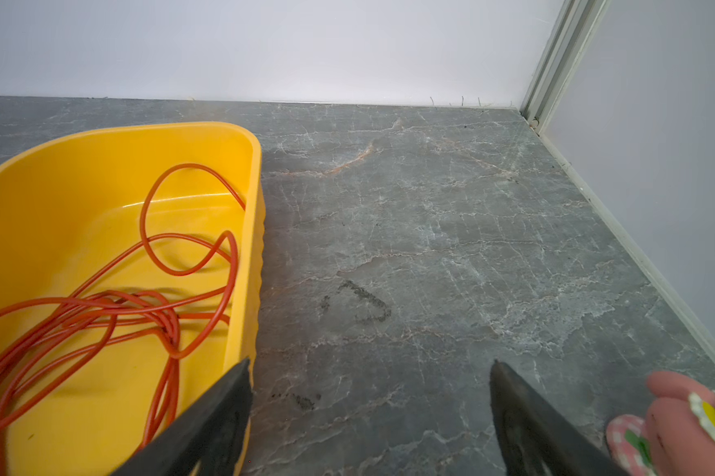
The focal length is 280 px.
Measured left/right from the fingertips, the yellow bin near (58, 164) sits 22.3 cm left.
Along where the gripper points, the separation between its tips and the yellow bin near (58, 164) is 13.5 cm.
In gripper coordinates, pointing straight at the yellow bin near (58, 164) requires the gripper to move up.
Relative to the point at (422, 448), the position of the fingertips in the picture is higher.
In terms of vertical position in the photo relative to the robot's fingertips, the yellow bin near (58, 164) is further up.
